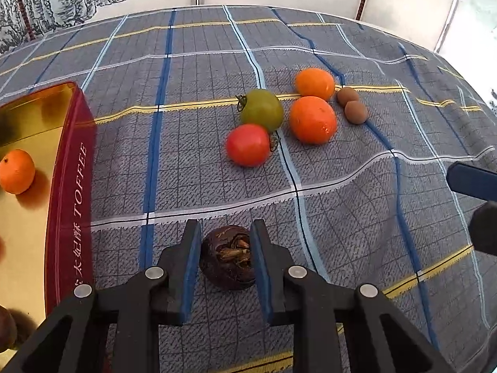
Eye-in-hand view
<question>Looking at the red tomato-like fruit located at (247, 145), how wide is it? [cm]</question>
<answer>Roughly 3.1 cm.</answer>
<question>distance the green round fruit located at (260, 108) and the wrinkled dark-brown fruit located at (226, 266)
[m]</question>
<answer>Roughly 0.117 m.</answer>
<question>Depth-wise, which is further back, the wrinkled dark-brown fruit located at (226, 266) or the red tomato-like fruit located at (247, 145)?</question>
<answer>The red tomato-like fruit.</answer>
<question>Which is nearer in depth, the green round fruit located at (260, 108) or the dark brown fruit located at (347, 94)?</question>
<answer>The green round fruit.</answer>
